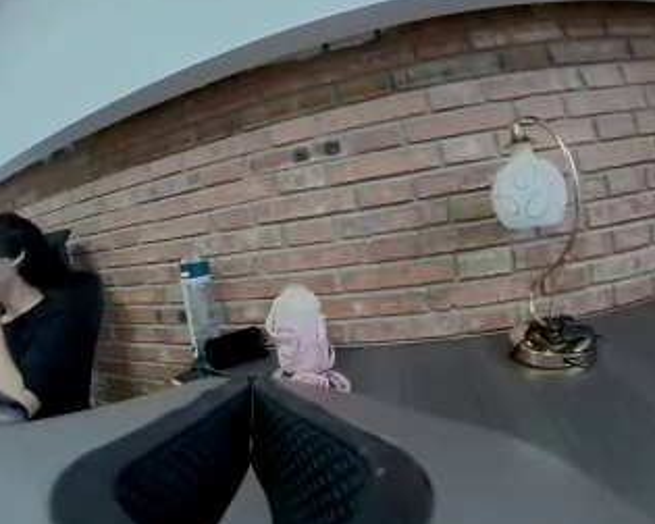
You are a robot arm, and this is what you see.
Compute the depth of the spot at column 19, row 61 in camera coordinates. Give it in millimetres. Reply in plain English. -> Measured from the camera, the spot at column 19, row 61 is 616 mm away.
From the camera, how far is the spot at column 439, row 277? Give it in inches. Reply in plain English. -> The spot at column 439, row 277 lies at roughly 26.2 in from the camera.
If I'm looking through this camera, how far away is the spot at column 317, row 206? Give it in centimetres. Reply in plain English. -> The camera sees the spot at column 317, row 206 at a depth of 68.5 cm.
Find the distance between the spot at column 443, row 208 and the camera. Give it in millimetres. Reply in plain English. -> In camera coordinates, the spot at column 443, row 208 has a depth of 646 mm.
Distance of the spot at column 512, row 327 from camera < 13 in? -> no
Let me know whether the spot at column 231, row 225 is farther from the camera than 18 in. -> yes
